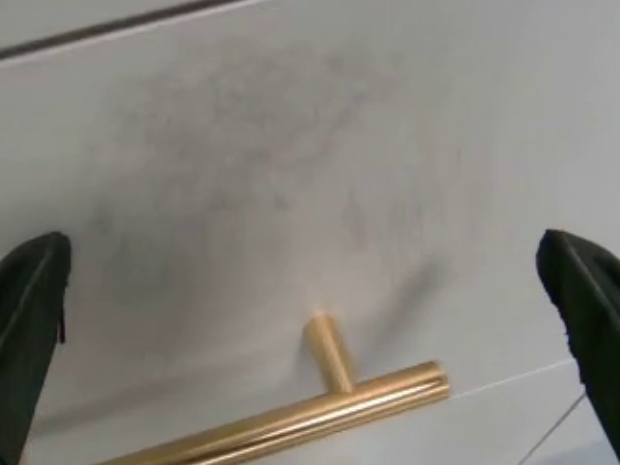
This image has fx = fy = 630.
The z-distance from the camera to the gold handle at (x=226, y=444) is 20 cm.
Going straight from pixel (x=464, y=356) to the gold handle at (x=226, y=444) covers 15 cm.
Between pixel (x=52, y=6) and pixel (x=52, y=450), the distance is 18 cm.
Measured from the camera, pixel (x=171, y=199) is 16 cm away.
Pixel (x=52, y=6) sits 11 cm from the camera.
